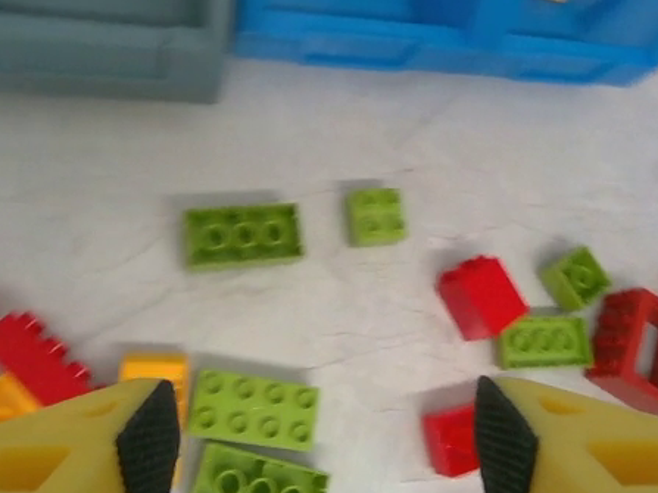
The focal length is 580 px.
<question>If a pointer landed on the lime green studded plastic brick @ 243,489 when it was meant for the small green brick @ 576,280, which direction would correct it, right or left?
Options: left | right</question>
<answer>right</answer>
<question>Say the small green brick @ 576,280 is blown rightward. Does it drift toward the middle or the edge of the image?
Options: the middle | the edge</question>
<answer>the edge</answer>
